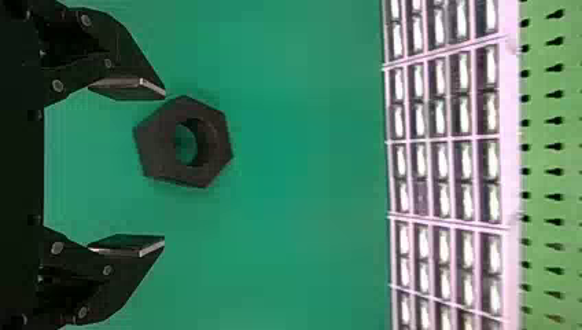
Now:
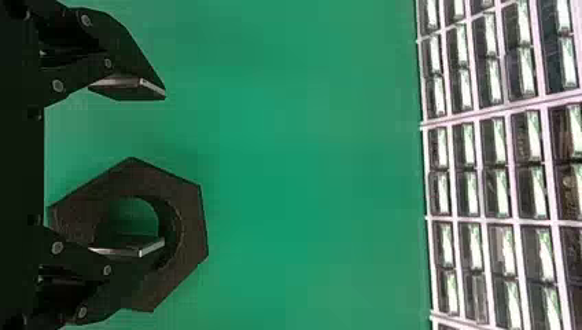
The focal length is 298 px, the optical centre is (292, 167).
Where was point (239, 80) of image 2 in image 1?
[238, 37]
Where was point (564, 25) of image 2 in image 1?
out of view
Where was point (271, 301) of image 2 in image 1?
[271, 196]
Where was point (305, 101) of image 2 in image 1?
[287, 50]
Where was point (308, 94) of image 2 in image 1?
[289, 44]
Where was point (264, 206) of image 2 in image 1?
[262, 131]
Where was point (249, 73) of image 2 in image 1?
[244, 31]
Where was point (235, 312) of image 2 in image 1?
[248, 202]
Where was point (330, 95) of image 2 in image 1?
[306, 44]
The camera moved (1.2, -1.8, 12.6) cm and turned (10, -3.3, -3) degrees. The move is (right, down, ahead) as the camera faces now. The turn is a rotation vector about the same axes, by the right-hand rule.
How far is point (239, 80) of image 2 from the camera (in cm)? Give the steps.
Same point in image 1: (238, 37)
Lens distortion: small
Without the rotation = (238, 37) rotated by (-10, 3.3, 3) degrees = (263, 94)
Disparity in x = 263 - 239 = 24 px
Pixels from centre = 263 - 292 = -29 px
Depth = (focal length × move right - pixels from centre × move ahead) / disparity = (298 × 1.2 - (-29) × 12.6) / 24 = (357.6 - (-365.4)) / 24 = 723 / 24 = 30.1 cm
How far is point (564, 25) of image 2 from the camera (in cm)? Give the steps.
Same point in image 1: out of view, so can't triangulate
Depth ≈ 39.2 cm
